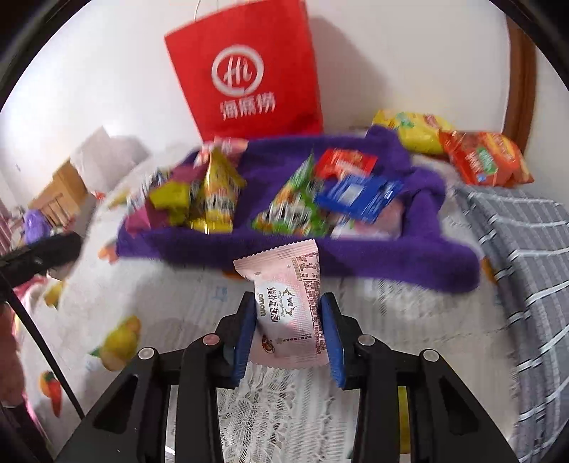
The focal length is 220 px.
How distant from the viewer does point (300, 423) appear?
3.85 inches

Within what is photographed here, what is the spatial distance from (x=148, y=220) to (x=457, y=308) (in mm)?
295

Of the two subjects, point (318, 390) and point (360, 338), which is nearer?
point (360, 338)

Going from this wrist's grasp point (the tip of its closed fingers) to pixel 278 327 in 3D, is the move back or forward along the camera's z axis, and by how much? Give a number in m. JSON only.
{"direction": "back", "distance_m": 0.023}

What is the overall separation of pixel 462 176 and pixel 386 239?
224mm

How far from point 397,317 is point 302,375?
3.04 inches

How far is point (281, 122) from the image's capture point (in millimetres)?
321

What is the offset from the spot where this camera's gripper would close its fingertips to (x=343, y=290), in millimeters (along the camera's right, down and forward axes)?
(40, 0, 30)

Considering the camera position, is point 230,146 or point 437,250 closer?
point 437,250

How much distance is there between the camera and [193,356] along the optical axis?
2.59 inches

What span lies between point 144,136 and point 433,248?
0.70 metres

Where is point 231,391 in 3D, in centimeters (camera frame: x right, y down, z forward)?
(-3.8, 9.8, 11.6)

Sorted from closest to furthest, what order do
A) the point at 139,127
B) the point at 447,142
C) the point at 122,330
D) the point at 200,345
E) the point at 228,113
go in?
1. the point at 200,345
2. the point at 122,330
3. the point at 447,142
4. the point at 228,113
5. the point at 139,127

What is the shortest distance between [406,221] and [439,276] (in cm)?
6.3

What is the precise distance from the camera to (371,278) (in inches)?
6.32

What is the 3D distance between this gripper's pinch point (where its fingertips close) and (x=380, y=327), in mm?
67

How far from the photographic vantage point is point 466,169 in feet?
0.70

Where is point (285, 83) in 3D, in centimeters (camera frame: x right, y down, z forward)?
(-0.4, -23.7, 26.6)

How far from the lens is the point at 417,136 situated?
27.1 cm

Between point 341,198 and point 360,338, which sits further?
point 341,198

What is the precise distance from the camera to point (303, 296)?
113mm

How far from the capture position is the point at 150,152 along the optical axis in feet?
1.72

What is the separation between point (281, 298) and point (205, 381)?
0.06 m

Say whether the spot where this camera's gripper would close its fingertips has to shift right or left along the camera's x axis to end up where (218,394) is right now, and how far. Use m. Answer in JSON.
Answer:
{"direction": "left", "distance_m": 0.048}

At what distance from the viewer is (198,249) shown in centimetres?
18.0

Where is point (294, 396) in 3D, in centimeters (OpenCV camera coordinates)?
(0.4, 9.5, 11.1)

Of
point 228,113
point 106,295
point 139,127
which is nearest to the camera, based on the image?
point 106,295
